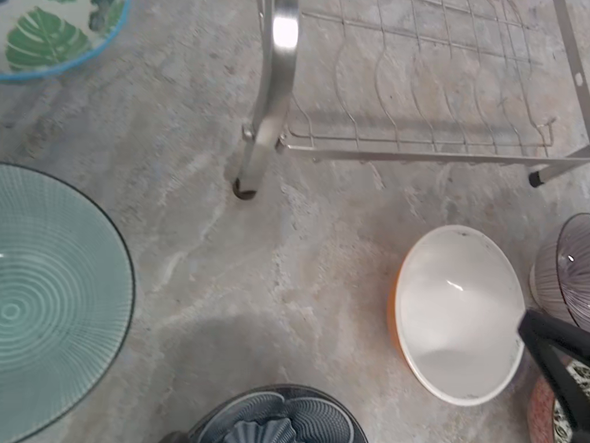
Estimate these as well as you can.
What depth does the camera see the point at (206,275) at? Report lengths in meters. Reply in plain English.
From where the picture was taken, the point at (206,275) is about 0.273 meters away.
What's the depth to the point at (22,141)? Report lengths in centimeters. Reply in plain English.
From the viewpoint of this photo, the point at (22,141) is 26.6 centimeters away.
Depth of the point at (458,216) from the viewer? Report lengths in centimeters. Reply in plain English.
Measured from the camera, the point at (458,216) is 34.2 centimeters away.
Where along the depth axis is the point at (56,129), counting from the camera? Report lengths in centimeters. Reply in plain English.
The point at (56,129) appears at a camera distance of 27.2 centimeters.
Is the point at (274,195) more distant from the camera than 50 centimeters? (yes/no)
No.
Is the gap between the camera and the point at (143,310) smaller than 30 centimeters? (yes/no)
Yes.
